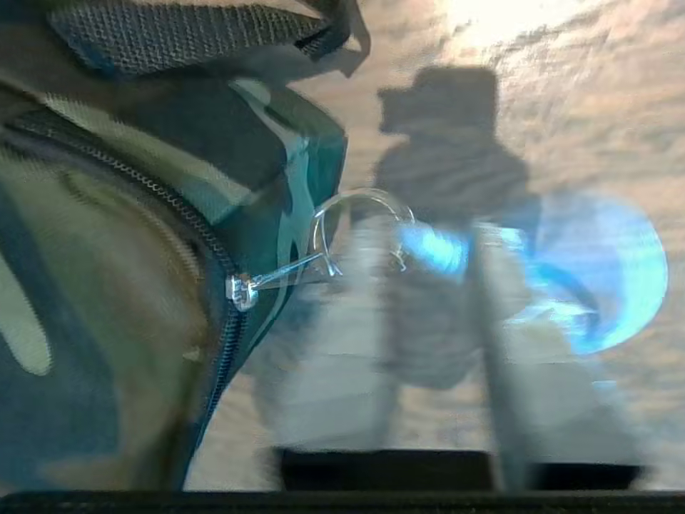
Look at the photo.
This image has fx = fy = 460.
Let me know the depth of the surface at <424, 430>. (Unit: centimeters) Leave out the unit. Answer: 36.2
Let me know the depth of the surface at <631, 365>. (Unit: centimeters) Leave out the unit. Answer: 29.4
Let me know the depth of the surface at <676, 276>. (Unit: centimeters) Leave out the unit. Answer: 26.2
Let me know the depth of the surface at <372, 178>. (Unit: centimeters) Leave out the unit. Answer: 28.6
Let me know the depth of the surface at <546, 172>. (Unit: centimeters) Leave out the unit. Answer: 25.8
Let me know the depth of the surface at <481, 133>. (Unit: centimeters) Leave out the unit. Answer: 25.9
